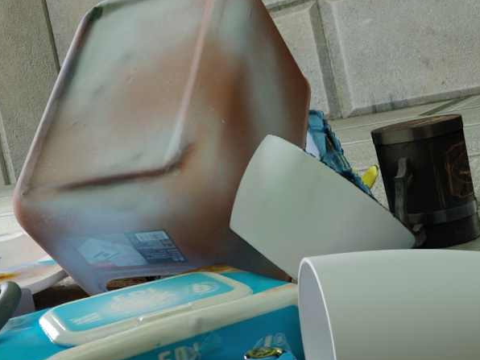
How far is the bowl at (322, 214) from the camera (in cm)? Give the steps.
Opposite edges: (263, 139), (412, 247)
Actual size ≈ 11.9 cm
Size in the image = √((412 - 263)² + (247 - 139)²) = 184 px
Focal length ≈ 740 px
Depth = focal length × actual size / size in the image = 740 × 11.9 / 184 = 47.9 cm
